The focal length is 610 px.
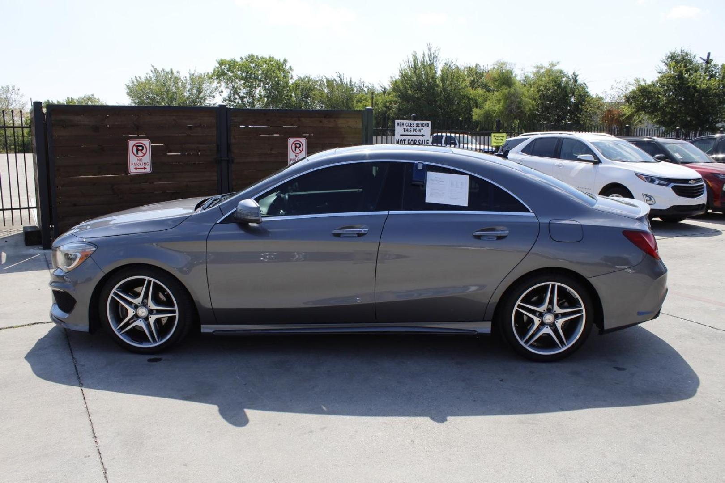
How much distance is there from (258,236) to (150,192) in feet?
17.6

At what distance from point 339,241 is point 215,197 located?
1.60m

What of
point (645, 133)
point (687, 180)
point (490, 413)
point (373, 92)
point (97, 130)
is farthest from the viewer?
point (373, 92)

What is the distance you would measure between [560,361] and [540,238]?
998 millimetres

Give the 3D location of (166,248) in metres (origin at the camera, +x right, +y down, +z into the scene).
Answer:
(-1.48, 0.05, 4.64)

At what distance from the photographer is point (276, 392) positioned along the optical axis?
165 inches

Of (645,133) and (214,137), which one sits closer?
(214,137)

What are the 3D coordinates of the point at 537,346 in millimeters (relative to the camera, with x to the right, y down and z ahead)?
(1349, 814, 4742)

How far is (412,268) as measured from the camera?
456 centimetres

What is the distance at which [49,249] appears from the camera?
8.88 meters

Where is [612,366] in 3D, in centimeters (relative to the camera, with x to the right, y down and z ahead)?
(190, 96, 468)

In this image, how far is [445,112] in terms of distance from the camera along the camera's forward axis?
60.6 m

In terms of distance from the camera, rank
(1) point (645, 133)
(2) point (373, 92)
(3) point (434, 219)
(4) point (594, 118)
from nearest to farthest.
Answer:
(3) point (434, 219) → (1) point (645, 133) → (4) point (594, 118) → (2) point (373, 92)

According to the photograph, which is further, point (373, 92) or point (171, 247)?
point (373, 92)

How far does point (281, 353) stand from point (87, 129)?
5.71 meters

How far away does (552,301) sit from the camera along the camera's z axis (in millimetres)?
4621

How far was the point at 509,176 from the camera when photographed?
4719mm

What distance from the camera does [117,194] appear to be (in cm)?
914

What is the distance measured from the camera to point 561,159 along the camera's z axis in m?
12.2

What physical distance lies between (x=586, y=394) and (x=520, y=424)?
70cm

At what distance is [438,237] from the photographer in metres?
4.55

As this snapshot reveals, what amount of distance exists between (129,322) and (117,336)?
0.48 ft

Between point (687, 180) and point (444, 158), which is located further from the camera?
point (687, 180)
